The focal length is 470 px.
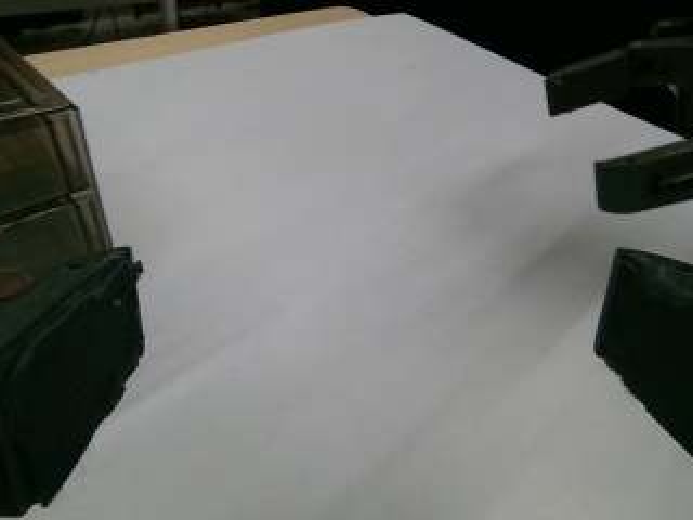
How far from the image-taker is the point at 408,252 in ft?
0.910

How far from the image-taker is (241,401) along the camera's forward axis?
196mm

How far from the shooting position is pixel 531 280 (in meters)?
0.277

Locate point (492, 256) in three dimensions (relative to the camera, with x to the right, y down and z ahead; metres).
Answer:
(0.089, -0.002, 0.287)

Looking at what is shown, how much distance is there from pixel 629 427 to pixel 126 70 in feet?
1.377

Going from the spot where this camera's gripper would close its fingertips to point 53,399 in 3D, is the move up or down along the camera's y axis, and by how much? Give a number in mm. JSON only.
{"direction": "down", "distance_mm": 18}

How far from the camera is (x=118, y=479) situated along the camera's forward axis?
0.549 ft

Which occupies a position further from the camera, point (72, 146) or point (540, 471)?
point (540, 471)

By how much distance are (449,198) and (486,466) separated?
0.182 metres

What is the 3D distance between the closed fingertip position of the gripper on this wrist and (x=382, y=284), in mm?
145

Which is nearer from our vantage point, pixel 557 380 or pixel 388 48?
pixel 557 380

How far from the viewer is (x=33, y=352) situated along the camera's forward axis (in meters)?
0.061

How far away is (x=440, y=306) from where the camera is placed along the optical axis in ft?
0.823

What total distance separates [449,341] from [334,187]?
131 mm

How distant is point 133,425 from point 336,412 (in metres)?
0.081

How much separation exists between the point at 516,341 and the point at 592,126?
0.294m

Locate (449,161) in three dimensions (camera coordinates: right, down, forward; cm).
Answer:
(7.8, -7.5, 35.8)

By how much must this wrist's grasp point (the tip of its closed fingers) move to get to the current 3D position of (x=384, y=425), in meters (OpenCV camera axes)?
(0.008, 0.068, 0.087)

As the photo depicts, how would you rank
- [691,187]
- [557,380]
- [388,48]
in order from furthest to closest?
[388,48], [557,380], [691,187]

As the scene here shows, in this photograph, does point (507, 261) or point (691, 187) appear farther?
point (507, 261)

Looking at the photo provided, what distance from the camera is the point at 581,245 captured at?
1.010 ft

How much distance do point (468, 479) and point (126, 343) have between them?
154 mm

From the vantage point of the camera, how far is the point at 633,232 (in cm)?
32.7

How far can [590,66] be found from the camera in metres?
0.245

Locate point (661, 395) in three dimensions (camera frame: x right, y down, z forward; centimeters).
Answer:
(5.2, 2.2, 7.7)

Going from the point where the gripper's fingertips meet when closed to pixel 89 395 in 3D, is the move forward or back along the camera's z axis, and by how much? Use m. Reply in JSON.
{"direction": "back", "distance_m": 0.038}

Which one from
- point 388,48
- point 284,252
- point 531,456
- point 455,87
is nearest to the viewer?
point 531,456
